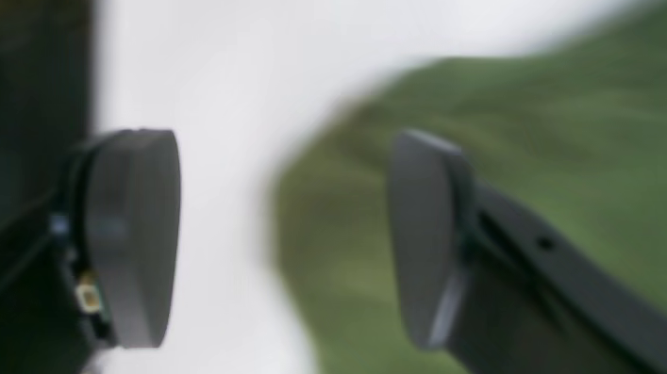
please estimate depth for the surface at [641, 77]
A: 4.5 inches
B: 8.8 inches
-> B
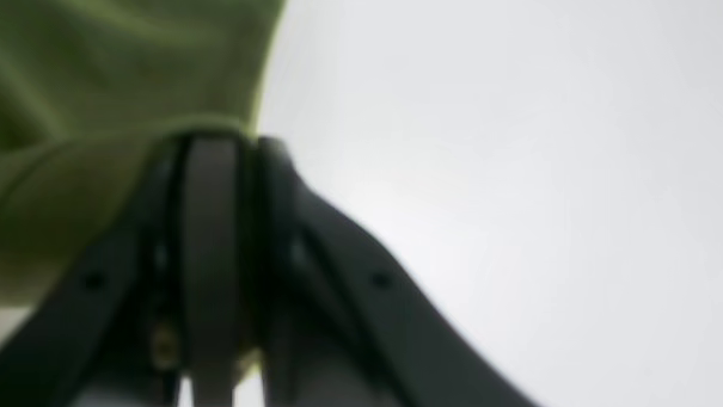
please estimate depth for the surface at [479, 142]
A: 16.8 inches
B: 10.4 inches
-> B
